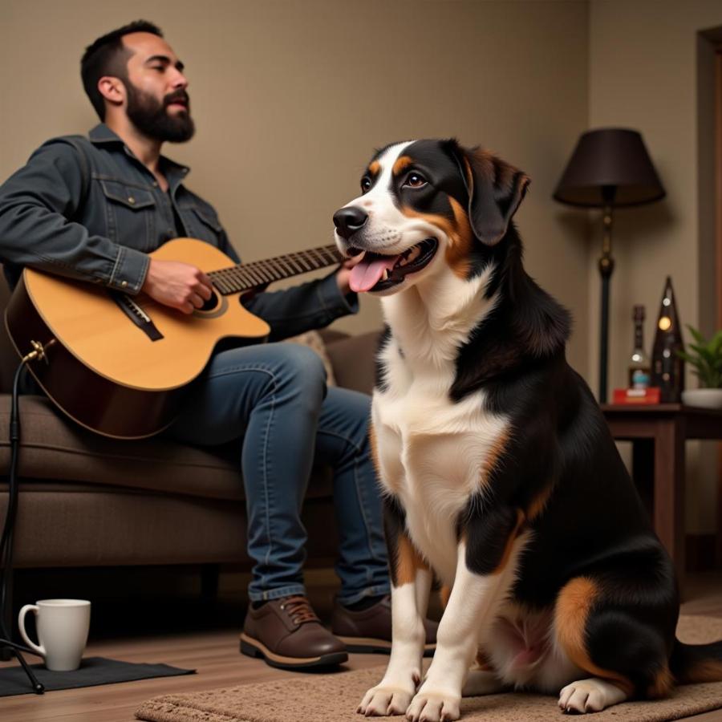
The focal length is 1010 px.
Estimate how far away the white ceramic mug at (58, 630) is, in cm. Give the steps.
Edges: (18, 626), (89, 626)
Actual span ≈ 11.9 cm
Span in the image = 89 - 18 = 71 px
Distance from the camera = focal length × actual span / span in the image = 1010 × 11.9 / 71 = 169.3 cm
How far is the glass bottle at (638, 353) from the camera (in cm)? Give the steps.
Edges: (638, 304), (638, 389)
Actual span ≈ 29.9 cm
Span in the image = 389 - 304 = 85 px
Distance from the camera = focal length × actual span / span in the image = 1010 × 29.9 / 85 = 355.3 cm
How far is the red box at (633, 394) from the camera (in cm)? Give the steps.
Edges: (611, 397), (660, 395)
Actual span ≈ 16.1 cm
Span in the image = √((660 - 611)² + (397 - 395)²) = 49 px
Distance from the camera = focal length × actual span / span in the image = 1010 × 16.1 / 49 = 331.9 cm
